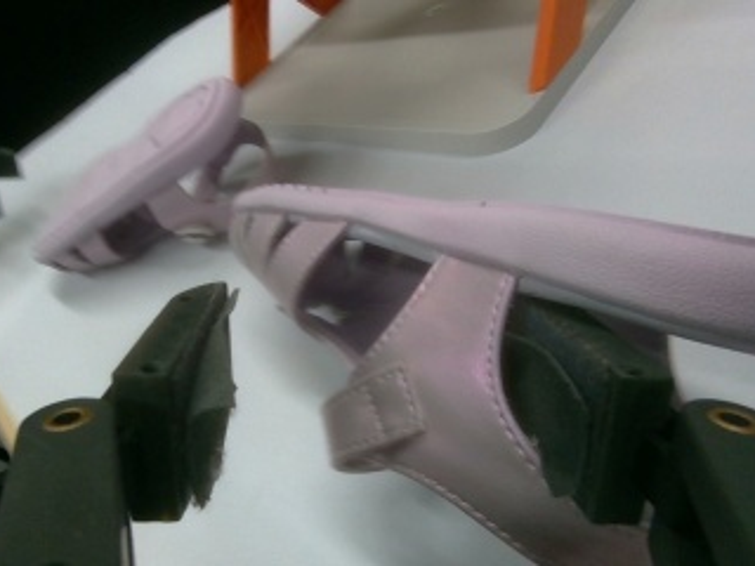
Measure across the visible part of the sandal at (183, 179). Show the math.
True size ≈ 13.7 cm
Edge pixels: (65, 268), (255, 125)
Size in pixels = √((255 - 65)² + (268 - 125)²) = 238 px
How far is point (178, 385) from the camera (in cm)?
7.1
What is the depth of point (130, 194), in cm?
24.7
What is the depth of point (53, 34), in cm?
115.6
